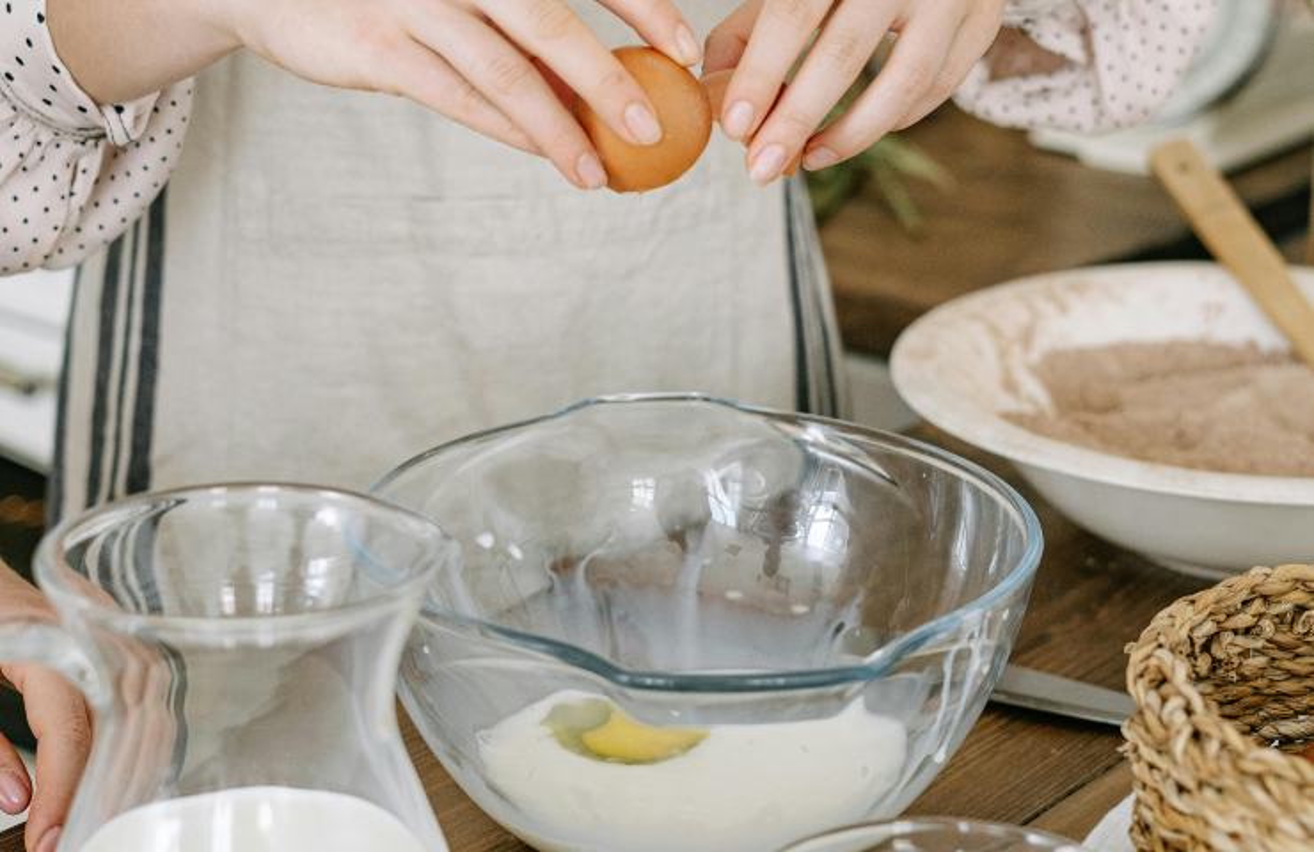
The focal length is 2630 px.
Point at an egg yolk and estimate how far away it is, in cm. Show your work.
Location: (617, 733)
Edges: (546, 721), (702, 741)
Span in the image = √((702 − 546)² + (741 − 721)²) = 157 px
True span ≈ 4.8 cm
Depth = focal length × true span ÷ span in the image = 2630 × 4.8 ÷ 157 = 80.4 cm
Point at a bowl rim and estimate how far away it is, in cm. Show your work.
Location: (785, 675)
Edges: (375, 494), (1041, 552)
Span in the image = √((1041 − 375)² + (552 − 494)²) = 669 px
True span ≈ 19.9 cm
Depth = focal length × true span ÷ span in the image = 2630 × 19.9 ÷ 669 = 78.2 cm
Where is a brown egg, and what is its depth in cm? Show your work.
Location: (672, 118)
Edges: (629, 190), (675, 63)
Span in the image = √((675 − 629)² + (190 − 63)²) = 135 px
True span ≈ 4.7 cm
Depth = focal length × true span ÷ span in the image = 2630 × 4.7 ÷ 135 = 91.6 cm
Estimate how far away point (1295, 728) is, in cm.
87.6
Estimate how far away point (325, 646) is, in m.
0.704
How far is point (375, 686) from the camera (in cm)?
72.5
